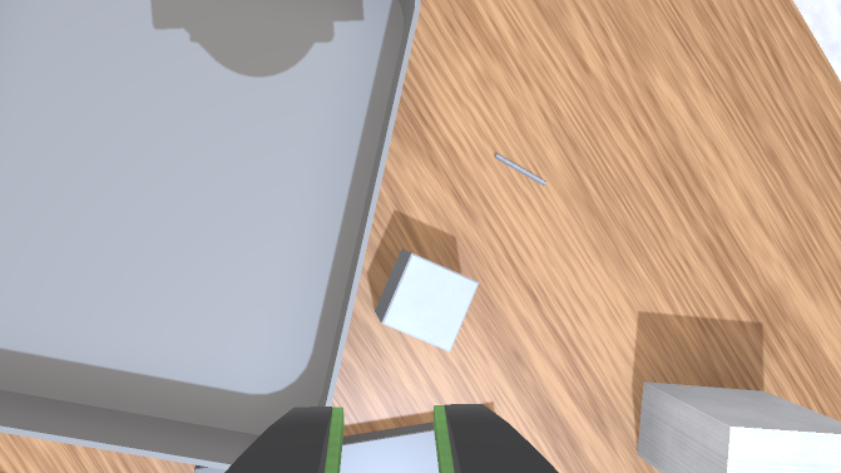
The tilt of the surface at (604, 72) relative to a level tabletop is 0°.
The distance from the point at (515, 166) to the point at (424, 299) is 100 millimeters.
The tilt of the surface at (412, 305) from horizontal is 0°.
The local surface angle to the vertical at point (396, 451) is 90°.
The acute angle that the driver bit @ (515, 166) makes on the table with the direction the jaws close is 29°.
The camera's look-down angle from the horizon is 80°.
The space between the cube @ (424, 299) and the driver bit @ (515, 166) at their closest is 69 millimeters.
